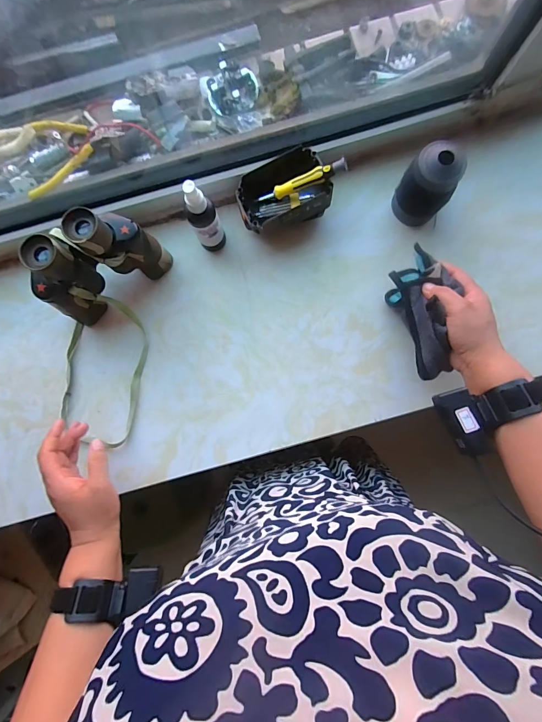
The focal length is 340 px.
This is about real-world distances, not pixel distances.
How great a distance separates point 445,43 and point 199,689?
28.02 inches

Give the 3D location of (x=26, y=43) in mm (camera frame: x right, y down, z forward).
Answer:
(-728, -946, 1021)

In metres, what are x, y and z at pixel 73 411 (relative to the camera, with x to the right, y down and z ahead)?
(-0.280, 0.071, 0.488)

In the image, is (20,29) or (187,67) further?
(20,29)

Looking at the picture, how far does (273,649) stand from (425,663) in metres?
0.078

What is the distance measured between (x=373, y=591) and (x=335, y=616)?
0.026 m

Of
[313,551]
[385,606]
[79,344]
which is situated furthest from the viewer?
[79,344]

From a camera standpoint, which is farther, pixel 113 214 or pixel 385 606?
pixel 113 214

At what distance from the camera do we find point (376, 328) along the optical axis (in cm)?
48.6

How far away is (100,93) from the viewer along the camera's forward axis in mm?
502

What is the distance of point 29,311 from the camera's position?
0.507m

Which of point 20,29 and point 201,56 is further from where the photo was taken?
point 20,29

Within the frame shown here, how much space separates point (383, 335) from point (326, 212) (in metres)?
0.194

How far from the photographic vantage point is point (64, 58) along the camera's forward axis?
3.483 feet

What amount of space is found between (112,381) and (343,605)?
0.412 m

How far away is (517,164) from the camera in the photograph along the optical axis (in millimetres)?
510

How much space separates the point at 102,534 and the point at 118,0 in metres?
1.482

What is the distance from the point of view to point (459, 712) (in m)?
0.145

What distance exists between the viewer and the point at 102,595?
349mm

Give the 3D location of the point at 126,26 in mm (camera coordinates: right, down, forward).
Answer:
(-445, -1034, 1056)

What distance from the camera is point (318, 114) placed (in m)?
0.456

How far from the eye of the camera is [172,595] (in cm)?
23.7

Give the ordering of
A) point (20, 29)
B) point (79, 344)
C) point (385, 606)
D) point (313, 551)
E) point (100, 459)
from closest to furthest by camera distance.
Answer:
point (385, 606), point (313, 551), point (100, 459), point (79, 344), point (20, 29)
